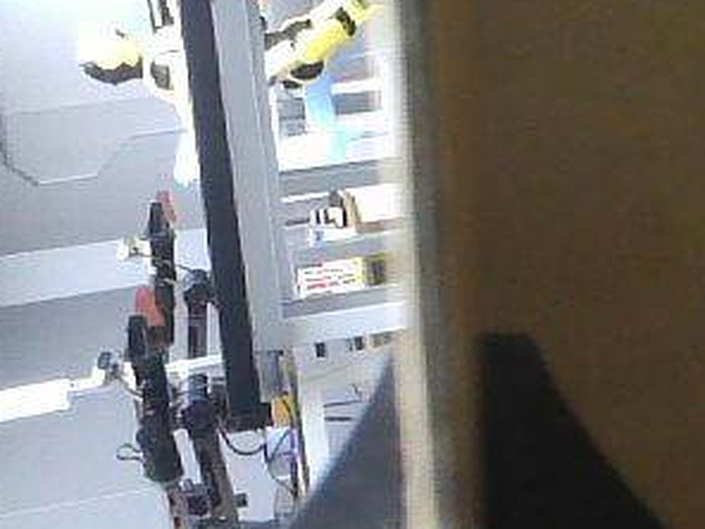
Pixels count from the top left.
### Report the point-to-point distance between the surface at [191, 401] and the surface at [229, 294]. A rough figure will do. Use a full sentence.
The surface at [191, 401] and the surface at [229, 294] sit about 0.2 m from each other.

### Report the point-to-point distance between the surface at [67, 84] and the surface at [82, 432]. A rough figure will do. Use a full sentence.
The surface at [67, 84] and the surface at [82, 432] sit about 1.4 m from each other.

### Report the point-to-point distance between the surface at [298, 75] and the surface at [522, 372]. A rough figure will do. Use a full sentence.
The surface at [298, 75] and the surface at [522, 372] sit about 3.5 m from each other.

### camera-to-surface at [67, 84] minus camera-to-surface at [191, 401]? A rough figure will do. Use a full sentence.
From the viewpoint, the surface at [67, 84] is farther than the surface at [191, 401] by approximately 2.7 m.

### Between the surface at [82, 432] and the surface at [229, 294], which is further from where the shot was taken? Use a full sentence.
Of the surface at [229, 294] and the surface at [82, 432], the more remote from the camera is the surface at [82, 432].

### For this image, determine the depth of the surface at [298, 75]. A rough figure will do. Use a full sentence.
The z-distance from the camera to the surface at [298, 75] is 3.6 m.

